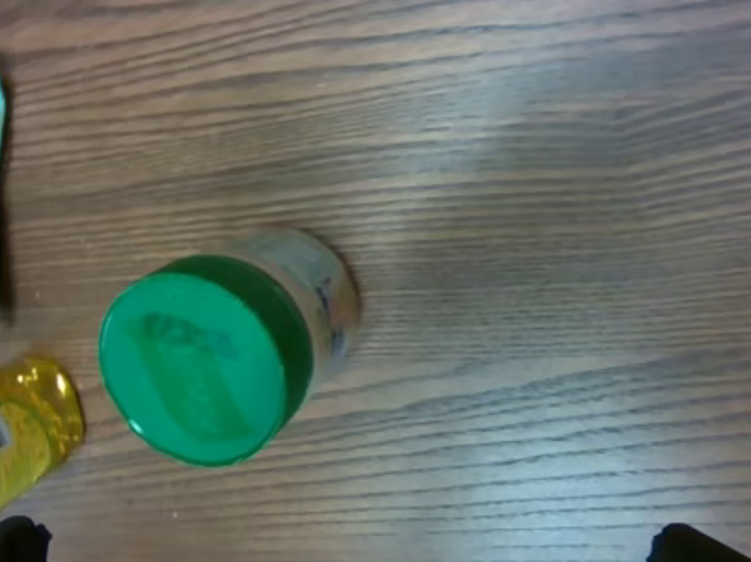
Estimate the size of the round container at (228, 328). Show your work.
Actual size ≈ 9.6 cm
Opposite edges: (133, 428), (320, 242)
Size in the image = √((320 − 133)² + (428 − 242)²) = 264 px
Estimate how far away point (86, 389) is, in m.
0.31
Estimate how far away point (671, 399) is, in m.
0.23
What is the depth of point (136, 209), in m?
0.27
